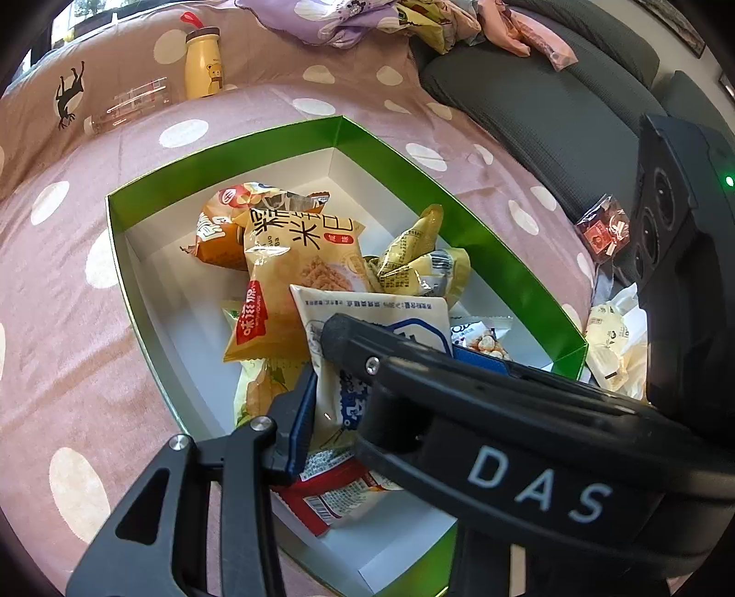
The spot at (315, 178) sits 24.7 cm from the camera.
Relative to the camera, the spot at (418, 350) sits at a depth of 7.1 cm.
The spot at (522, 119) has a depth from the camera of 47.3 cm.
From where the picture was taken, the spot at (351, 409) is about 10.1 cm away.
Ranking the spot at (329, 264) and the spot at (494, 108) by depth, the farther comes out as the spot at (494, 108).
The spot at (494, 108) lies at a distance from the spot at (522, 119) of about 7.1 cm.
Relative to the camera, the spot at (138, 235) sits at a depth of 14.7 cm.
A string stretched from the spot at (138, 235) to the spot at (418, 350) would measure 20.1 cm.
